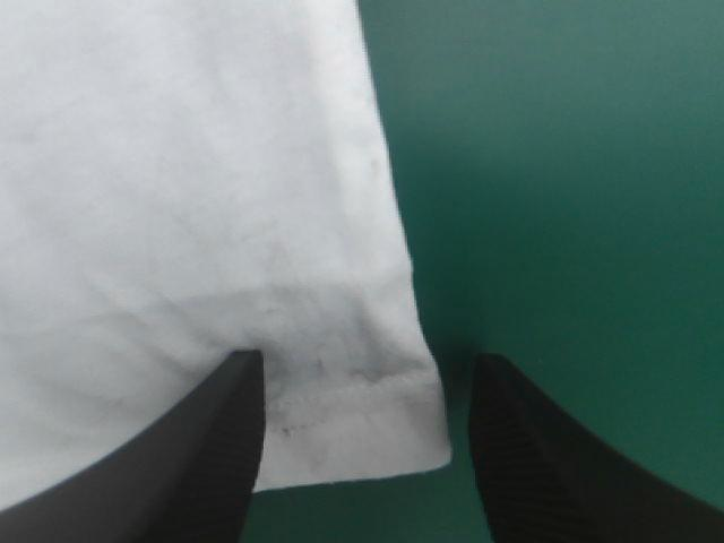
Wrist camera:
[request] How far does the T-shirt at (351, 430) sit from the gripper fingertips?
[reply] My estimate: 11 millimeters.
